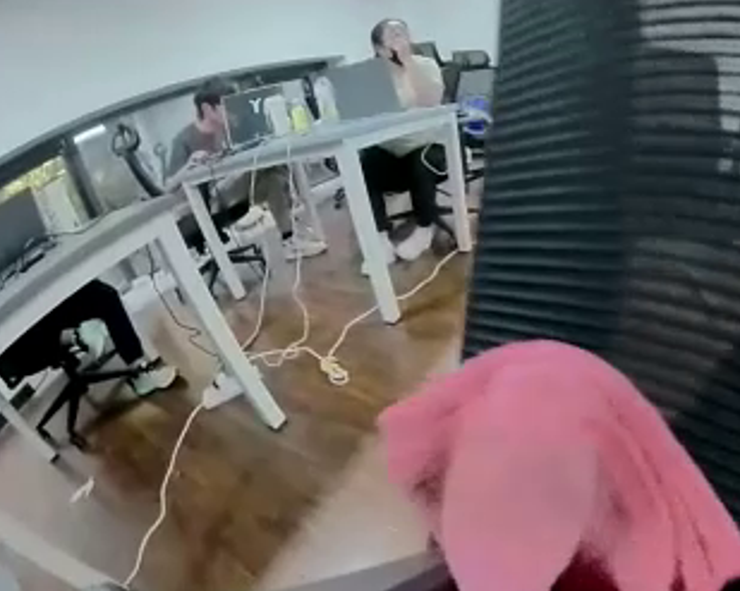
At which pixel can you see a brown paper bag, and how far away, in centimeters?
I don't see the brown paper bag anywhere in the frame.

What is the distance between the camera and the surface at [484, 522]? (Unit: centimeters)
I'd say 7.0 cm.

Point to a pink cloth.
[540, 472]

